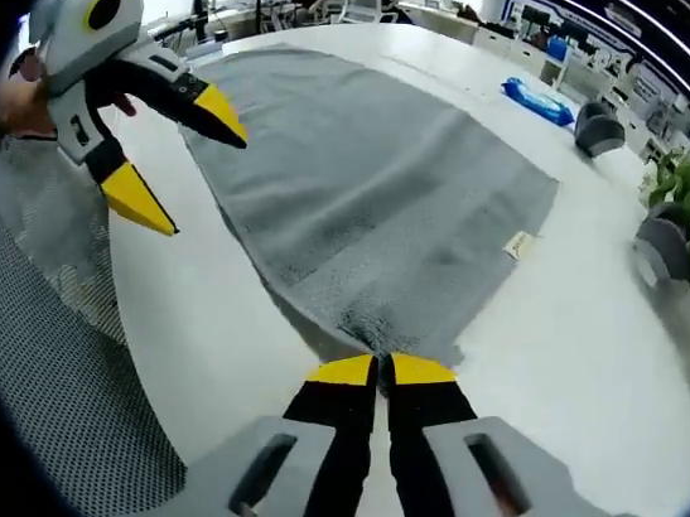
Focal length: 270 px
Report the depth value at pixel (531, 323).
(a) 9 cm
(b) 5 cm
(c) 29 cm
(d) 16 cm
d
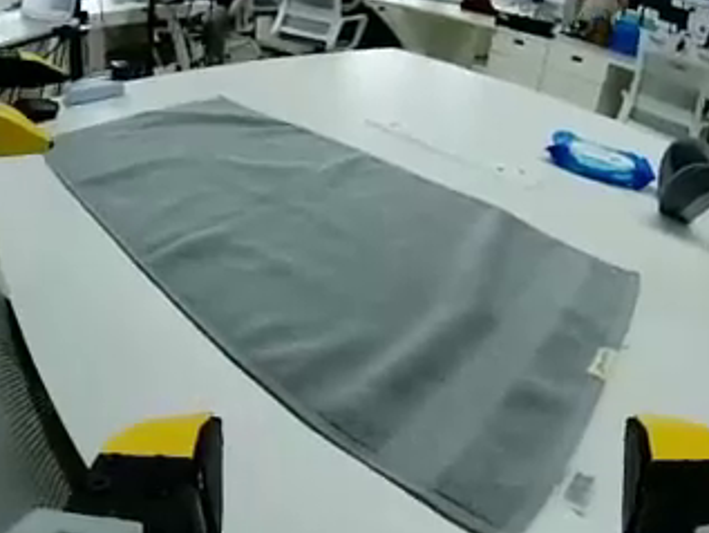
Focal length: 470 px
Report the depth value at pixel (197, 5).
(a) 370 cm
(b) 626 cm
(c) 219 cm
c
